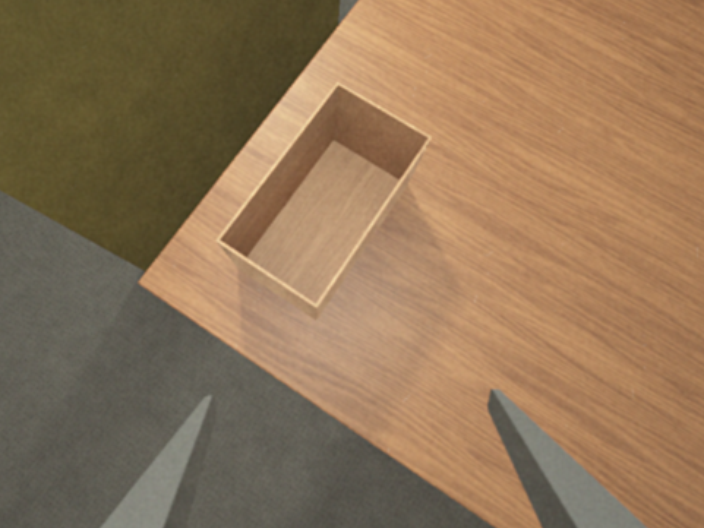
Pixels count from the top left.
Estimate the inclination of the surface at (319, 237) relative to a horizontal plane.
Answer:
about 0°
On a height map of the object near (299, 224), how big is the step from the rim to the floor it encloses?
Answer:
about 11.9 cm
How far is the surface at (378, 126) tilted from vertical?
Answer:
about 0°
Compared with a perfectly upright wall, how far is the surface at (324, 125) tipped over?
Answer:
about 0°
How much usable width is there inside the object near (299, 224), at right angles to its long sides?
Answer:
about 12.4 cm
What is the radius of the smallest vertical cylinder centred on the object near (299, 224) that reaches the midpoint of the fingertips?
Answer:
about 20.5 cm
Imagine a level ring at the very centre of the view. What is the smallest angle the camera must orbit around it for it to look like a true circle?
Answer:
about 15°
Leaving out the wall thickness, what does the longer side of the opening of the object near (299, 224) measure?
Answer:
about 23.1 cm
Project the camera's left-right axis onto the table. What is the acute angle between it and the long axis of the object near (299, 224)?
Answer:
about 57°
